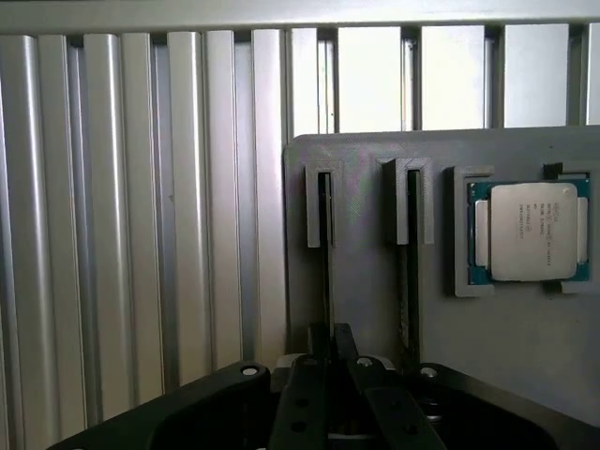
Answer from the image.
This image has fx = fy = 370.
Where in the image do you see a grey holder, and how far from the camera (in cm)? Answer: 366,187, 17.0 cm
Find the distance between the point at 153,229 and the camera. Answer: 18.0 cm.
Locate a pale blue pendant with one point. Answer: I'd need a view that shows the pale blue pendant, and this one doesn't.
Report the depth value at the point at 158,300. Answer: 18.1 cm.
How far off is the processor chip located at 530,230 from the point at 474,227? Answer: 2.3 cm.
